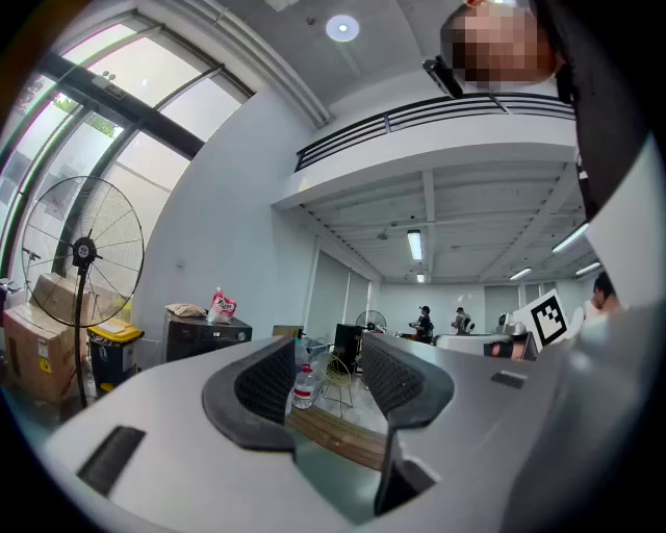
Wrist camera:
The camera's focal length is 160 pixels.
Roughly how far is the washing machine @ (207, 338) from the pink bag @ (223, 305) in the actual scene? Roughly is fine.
Approximately 28 cm
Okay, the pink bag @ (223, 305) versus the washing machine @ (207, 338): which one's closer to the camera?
The washing machine
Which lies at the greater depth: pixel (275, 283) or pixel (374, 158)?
Pixel (275, 283)
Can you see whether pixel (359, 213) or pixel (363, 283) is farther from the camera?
Pixel (363, 283)
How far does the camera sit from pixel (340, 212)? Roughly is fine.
Approximately 252 cm
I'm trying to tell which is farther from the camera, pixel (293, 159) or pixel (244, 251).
Pixel (293, 159)
